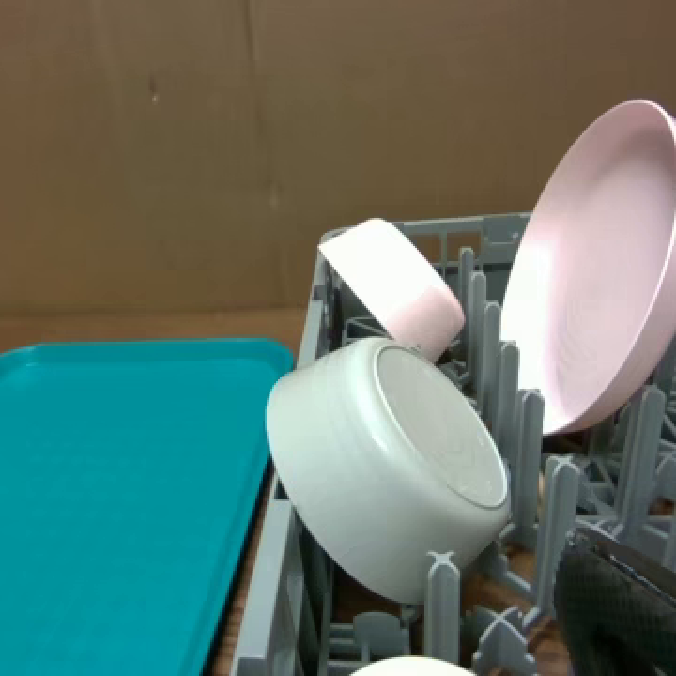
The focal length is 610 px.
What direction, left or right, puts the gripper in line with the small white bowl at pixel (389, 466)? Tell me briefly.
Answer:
The small white bowl at pixel (389, 466)? right.
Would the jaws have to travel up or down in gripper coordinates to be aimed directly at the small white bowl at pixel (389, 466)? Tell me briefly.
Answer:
Shift down.
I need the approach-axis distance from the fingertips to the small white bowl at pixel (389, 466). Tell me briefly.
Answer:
Roughly 111 mm.
